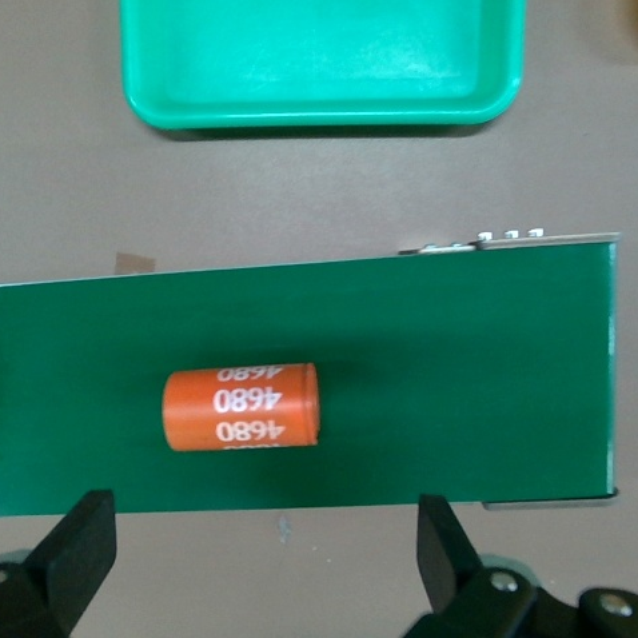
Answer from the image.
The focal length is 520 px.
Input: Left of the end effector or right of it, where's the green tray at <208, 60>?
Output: left
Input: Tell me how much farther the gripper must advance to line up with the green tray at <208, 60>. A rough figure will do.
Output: 21 centimetres
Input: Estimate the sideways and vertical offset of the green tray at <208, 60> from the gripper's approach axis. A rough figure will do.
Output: 5 centimetres to the left; 21 centimetres up
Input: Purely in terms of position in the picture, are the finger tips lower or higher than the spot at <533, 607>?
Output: higher
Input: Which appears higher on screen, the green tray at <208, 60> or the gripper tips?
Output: the green tray at <208, 60>
